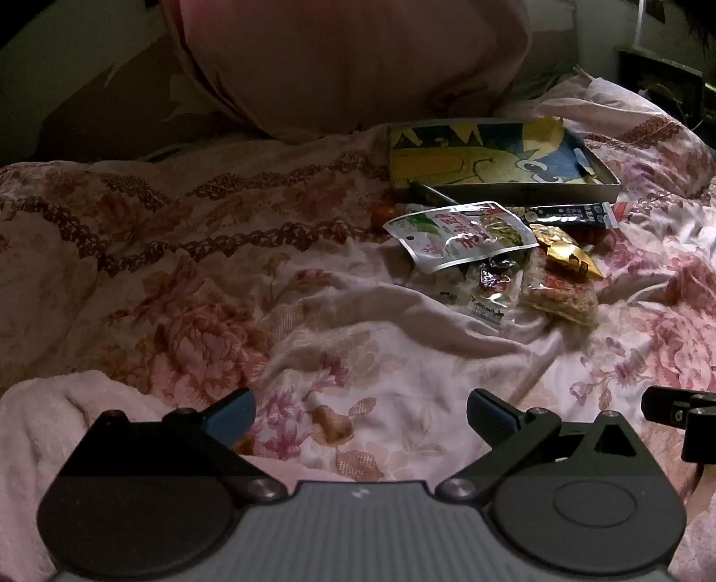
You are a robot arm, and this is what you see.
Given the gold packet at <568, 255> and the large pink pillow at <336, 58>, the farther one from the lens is the large pink pillow.
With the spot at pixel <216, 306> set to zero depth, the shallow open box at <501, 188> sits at 2.7 inches.
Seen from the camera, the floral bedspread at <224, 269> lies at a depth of 14.7 inches.
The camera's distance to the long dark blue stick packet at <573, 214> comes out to 13.5 inches.
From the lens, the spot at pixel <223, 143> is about 26.6 inches away.
